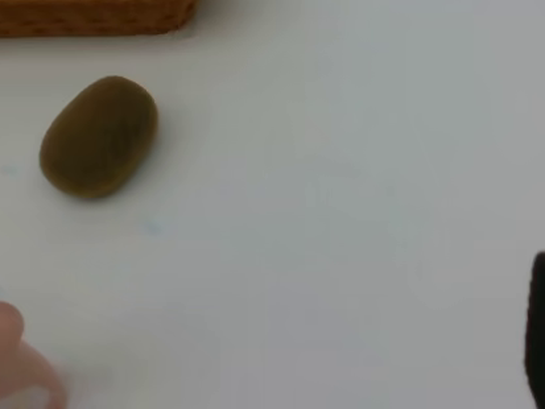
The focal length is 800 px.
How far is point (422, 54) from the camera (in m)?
0.523
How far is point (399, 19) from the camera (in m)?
0.547
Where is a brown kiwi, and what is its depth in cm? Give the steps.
Position in the image: (98, 136)
Endpoints: (54, 186), (147, 93)
Apparent span = √((147 − 54)² + (186 − 93)²) = 132 px
Actual span ≈ 7.8 cm
Depth = focal length × actual span / apparent span = 800 × 7.8 / 132 = 47.3 cm
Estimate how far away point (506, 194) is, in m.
0.447
